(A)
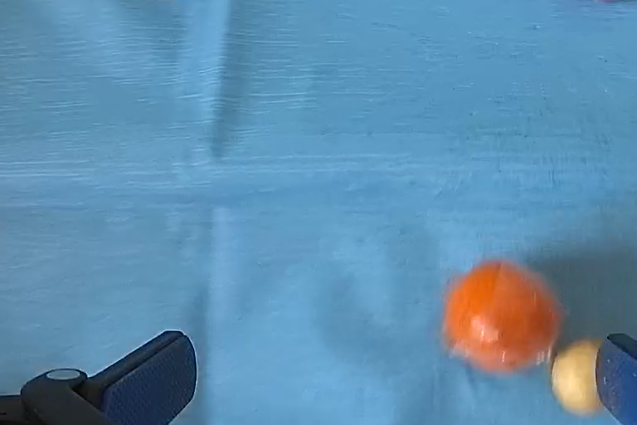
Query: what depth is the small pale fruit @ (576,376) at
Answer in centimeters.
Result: 19.8 cm
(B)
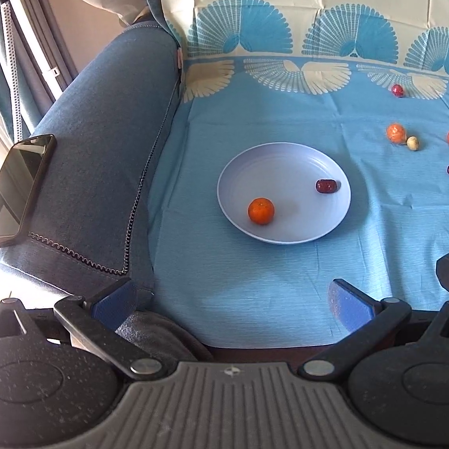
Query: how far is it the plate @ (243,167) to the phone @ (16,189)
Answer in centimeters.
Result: 33.7 cm
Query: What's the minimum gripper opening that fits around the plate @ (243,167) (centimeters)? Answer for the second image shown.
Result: 20.0 cm
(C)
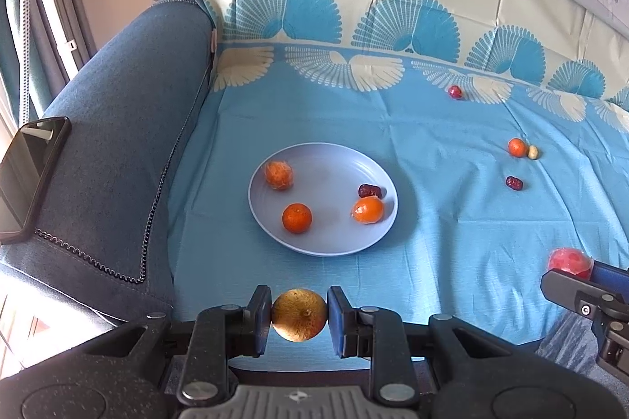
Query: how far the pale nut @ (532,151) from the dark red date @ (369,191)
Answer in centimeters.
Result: 38.3 cm
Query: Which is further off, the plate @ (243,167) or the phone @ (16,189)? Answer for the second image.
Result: the plate
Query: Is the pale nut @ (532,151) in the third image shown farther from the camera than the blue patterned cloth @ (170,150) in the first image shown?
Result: yes
